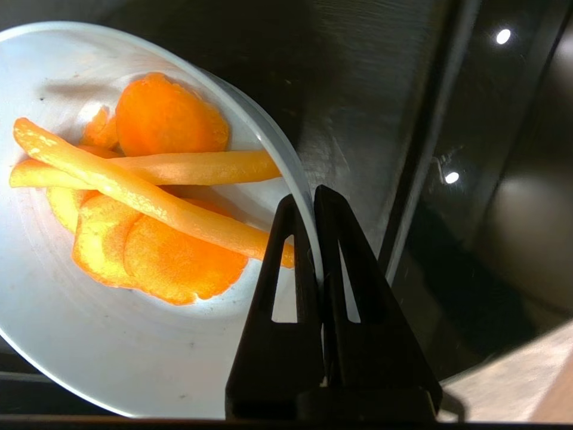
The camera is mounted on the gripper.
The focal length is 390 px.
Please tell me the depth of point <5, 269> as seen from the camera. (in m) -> The depth is 0.143 meters.
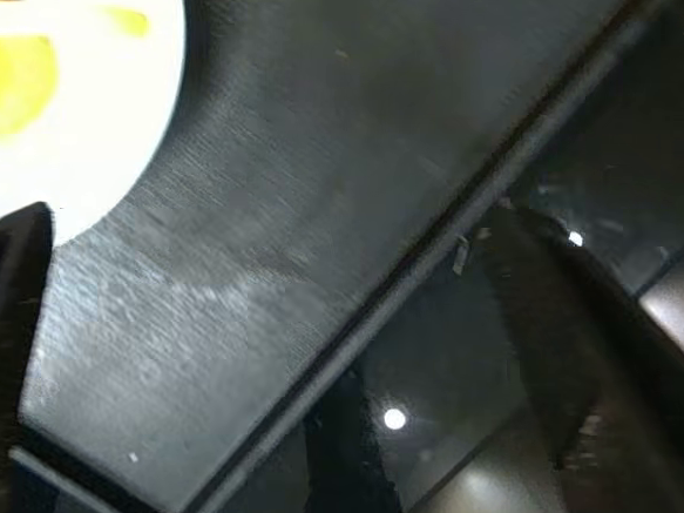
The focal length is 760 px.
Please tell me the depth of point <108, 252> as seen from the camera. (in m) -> The depth is 0.247 meters.
